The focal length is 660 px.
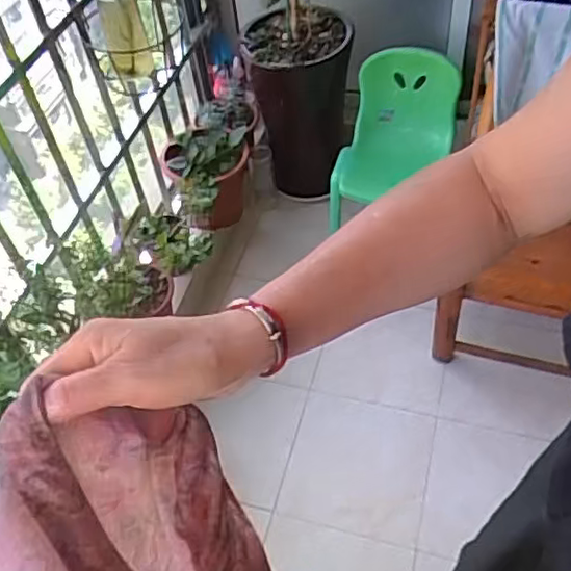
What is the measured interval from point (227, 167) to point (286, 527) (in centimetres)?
81.8

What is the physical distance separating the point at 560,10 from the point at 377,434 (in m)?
0.945

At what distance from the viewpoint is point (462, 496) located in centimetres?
139.8

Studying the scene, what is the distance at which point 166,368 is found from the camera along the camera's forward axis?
1.107 ft

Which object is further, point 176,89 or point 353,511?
point 176,89

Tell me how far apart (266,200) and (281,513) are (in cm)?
88.2

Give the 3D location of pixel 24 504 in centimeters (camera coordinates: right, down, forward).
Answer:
(-12.9, 10.8, 33.0)

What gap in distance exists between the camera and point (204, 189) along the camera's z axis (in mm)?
1501

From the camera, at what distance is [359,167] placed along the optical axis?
5.467ft

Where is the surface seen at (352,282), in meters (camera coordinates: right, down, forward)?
(0.039, -0.002, 0.389)

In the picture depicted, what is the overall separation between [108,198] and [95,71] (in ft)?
0.882

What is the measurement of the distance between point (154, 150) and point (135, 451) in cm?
136.4

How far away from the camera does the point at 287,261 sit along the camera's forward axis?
191.8 cm

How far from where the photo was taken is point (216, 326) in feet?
1.174

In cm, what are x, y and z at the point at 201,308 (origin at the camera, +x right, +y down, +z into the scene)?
(-23.0, 6.2, 180.0)

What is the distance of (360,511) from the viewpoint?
1.371m

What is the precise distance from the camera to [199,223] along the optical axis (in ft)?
5.108

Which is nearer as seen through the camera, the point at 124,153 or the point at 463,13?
the point at 124,153

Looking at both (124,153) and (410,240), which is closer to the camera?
(410,240)

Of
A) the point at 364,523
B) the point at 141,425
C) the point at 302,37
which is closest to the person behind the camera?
the point at 141,425

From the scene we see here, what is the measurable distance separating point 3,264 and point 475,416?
103.3 cm

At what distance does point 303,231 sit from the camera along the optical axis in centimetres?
193.5

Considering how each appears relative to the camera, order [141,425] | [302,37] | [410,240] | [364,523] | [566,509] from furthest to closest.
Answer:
[302,37] > [364,523] > [566,509] > [410,240] > [141,425]
